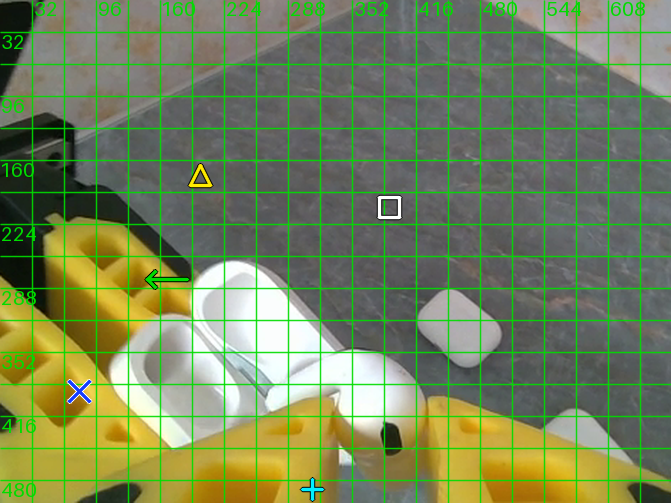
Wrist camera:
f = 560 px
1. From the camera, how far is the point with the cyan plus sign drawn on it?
~6.7 cm.
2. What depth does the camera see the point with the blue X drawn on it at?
~13.3 cm.
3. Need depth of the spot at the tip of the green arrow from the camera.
~16.0 cm.
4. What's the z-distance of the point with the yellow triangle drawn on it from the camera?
~55.7 cm.
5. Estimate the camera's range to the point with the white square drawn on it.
~50.7 cm.
